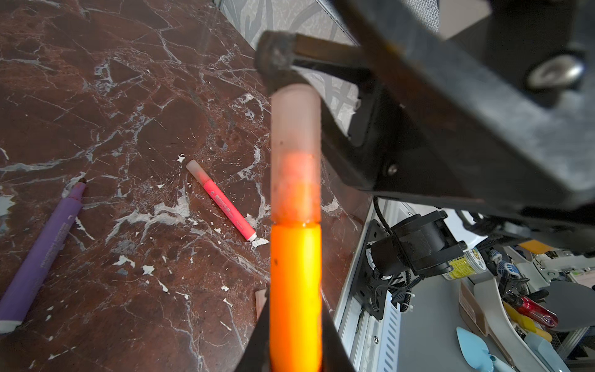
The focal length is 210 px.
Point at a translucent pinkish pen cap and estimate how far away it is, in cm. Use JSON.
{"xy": [193, 167], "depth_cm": 28.9}
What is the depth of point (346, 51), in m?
0.096
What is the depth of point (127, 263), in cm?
20.6
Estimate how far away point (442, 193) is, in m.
0.075
